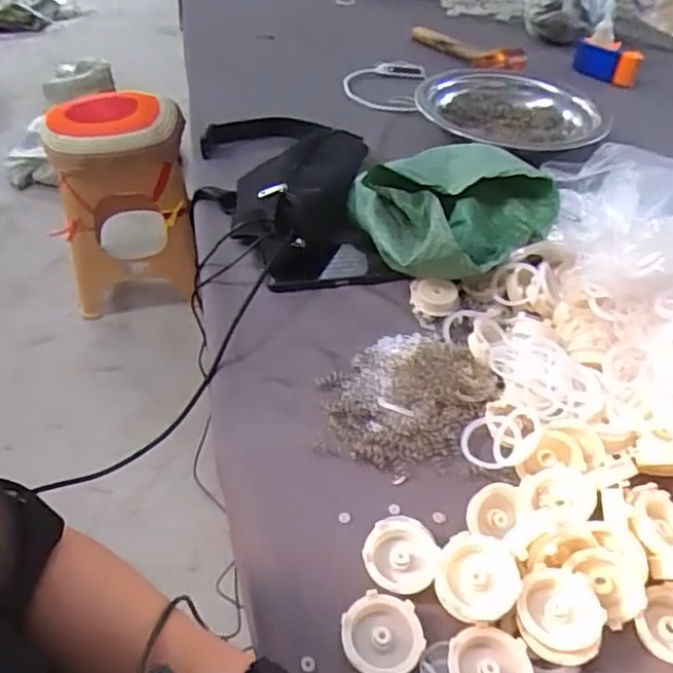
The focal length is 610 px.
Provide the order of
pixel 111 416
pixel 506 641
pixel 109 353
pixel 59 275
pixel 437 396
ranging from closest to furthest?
pixel 506 641 → pixel 437 396 → pixel 111 416 → pixel 109 353 → pixel 59 275

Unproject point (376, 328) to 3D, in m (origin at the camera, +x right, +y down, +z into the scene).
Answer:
(0.044, -0.009, 0.671)

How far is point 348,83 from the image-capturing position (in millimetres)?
1219

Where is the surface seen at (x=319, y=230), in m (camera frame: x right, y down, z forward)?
(-0.023, -0.138, 0.794)

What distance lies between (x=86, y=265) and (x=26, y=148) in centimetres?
98.0

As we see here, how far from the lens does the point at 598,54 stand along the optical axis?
1306mm

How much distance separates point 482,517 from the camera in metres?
0.482

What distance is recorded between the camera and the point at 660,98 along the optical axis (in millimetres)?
1237

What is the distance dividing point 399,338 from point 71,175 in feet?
3.906

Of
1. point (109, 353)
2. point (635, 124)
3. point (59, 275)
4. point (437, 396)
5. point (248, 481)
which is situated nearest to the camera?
point (248, 481)

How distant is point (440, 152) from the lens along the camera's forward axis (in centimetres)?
82.7

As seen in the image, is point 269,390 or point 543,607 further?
point 269,390

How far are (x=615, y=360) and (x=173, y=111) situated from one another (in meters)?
1.270

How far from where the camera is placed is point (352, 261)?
0.769 metres

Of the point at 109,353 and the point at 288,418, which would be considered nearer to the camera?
the point at 288,418

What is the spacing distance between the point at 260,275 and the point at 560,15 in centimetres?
111.1

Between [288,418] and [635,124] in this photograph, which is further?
[635,124]

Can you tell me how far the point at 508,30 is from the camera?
5.514 feet

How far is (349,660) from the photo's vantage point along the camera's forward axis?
0.405 m

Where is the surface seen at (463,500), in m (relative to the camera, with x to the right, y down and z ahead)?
(0.106, 0.136, 0.505)

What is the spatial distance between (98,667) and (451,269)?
0.494 metres

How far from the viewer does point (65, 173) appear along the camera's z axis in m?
1.477

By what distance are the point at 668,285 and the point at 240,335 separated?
1.412 ft
